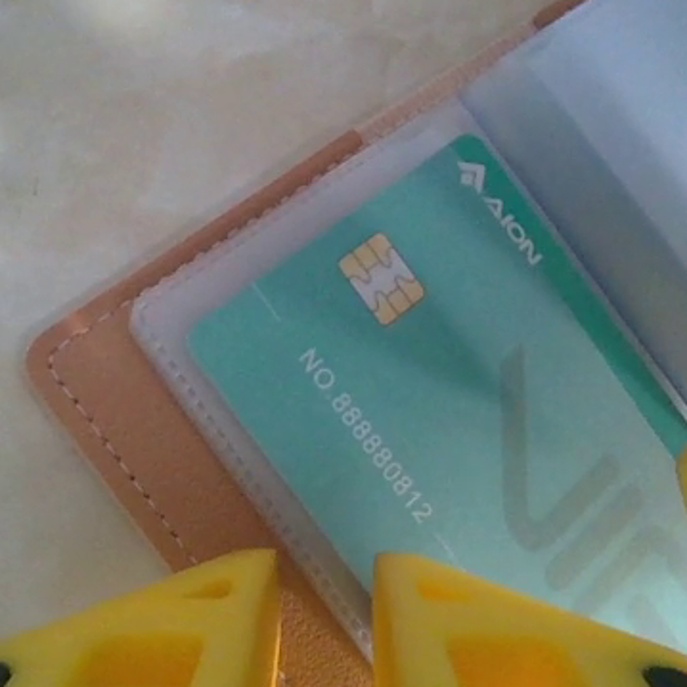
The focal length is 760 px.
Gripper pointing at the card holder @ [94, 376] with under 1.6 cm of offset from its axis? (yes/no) No.
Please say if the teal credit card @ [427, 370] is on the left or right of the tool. right
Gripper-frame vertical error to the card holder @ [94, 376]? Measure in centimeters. up: 2.3
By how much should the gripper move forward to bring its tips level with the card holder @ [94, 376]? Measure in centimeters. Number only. 1.3
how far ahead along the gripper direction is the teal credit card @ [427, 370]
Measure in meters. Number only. 0.021
